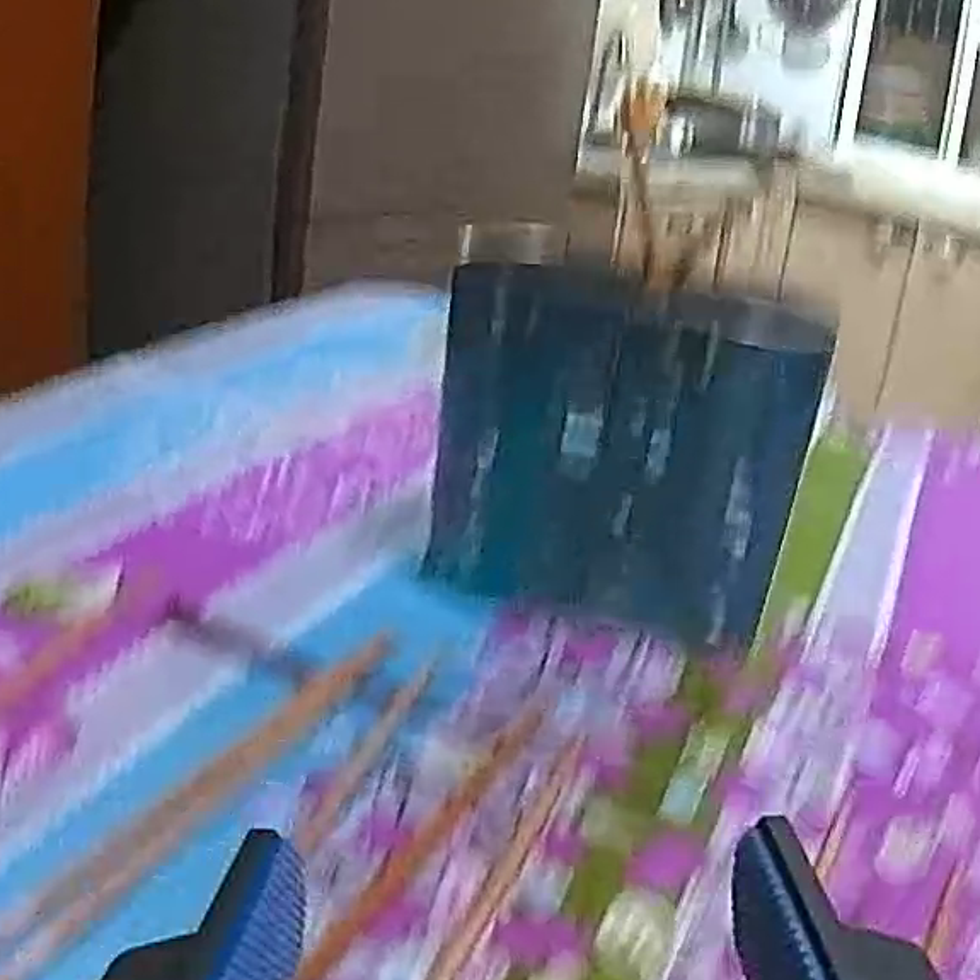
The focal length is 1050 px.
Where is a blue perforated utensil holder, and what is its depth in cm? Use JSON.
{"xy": [621, 440], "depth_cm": 39.1}
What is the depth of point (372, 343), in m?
0.774
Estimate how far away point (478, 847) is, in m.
0.314
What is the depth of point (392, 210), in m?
1.123
